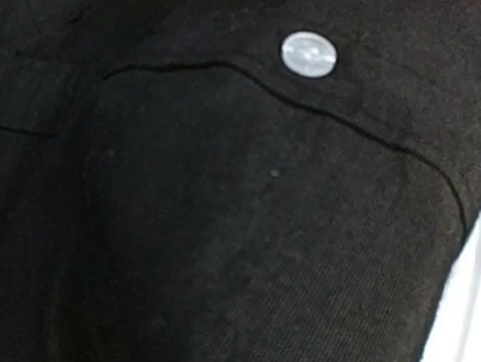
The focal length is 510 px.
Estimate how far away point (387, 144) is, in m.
0.114
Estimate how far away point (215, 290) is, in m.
0.097
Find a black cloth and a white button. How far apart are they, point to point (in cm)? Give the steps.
Black cloth: at (47, 193), depth ≈ 17.5 cm
White button: at (309, 55), depth ≈ 12.6 cm
Gap across the image ≈ 9.1 cm
Depth gap = 17.5 - 12.6 = 4.9 cm
Total distance = sqrt(gap across the image^2 + depth gap^2) = sqrt(9.1^2 + 4.9^2) = 10.3 cm
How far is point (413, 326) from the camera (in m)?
0.099
